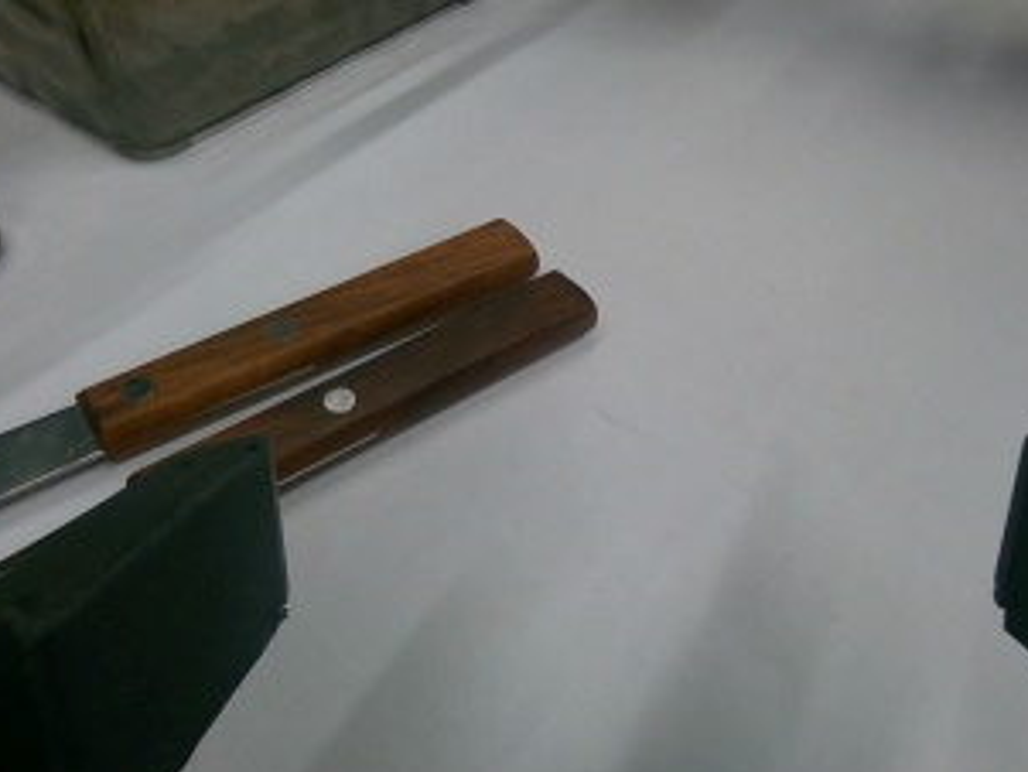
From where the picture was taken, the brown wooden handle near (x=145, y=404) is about 13.3 centimeters away.
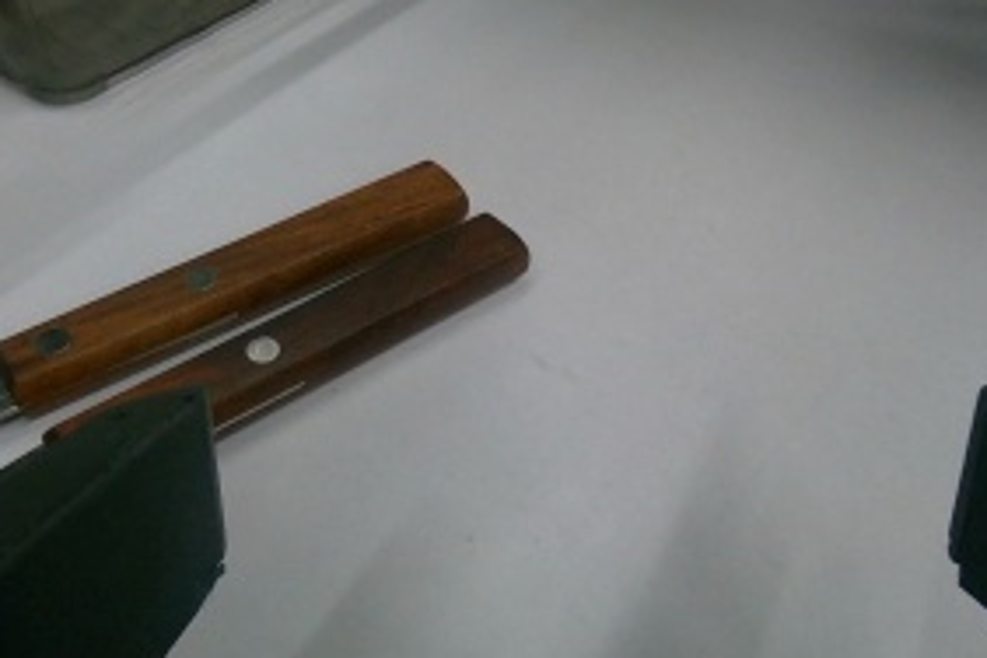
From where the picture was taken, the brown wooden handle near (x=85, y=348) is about 13.4 centimeters away.
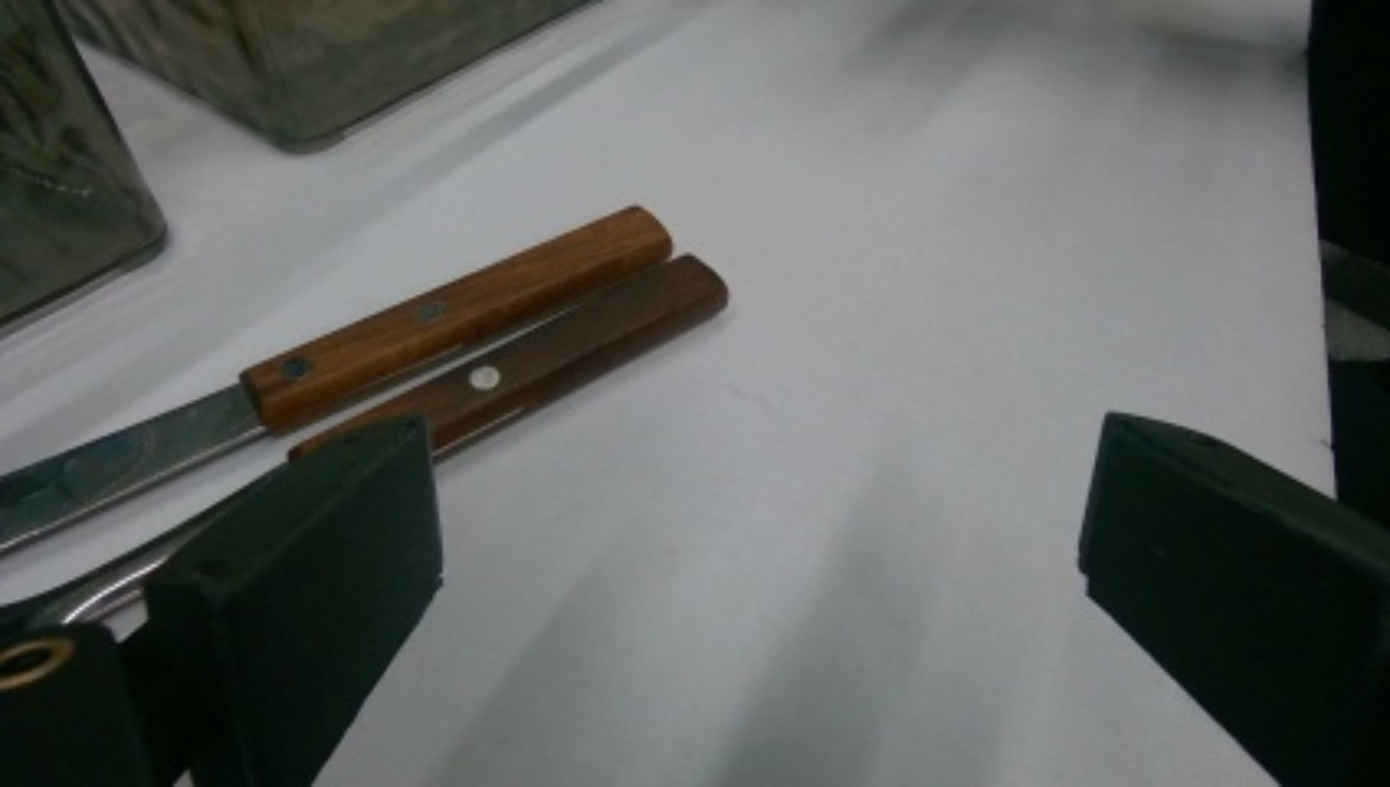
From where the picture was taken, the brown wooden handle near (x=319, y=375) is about 13.8 centimeters away.
